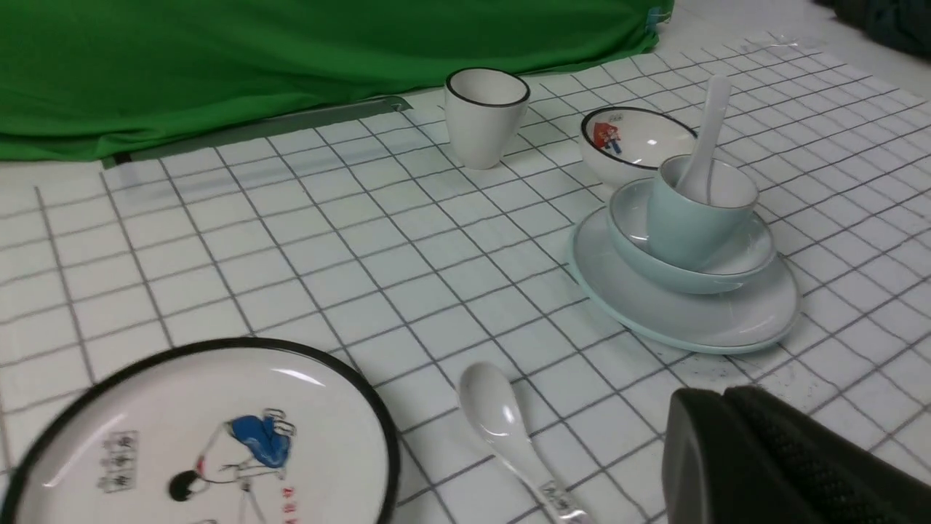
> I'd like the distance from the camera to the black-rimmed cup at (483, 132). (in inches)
approximately 23 inches
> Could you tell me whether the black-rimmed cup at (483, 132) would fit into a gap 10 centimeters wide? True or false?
true
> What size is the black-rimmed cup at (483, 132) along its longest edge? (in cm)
approximately 10 centimeters
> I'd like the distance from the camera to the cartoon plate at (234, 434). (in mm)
approximately 371 millimeters
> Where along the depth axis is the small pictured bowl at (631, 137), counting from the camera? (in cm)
approximately 65 centimeters
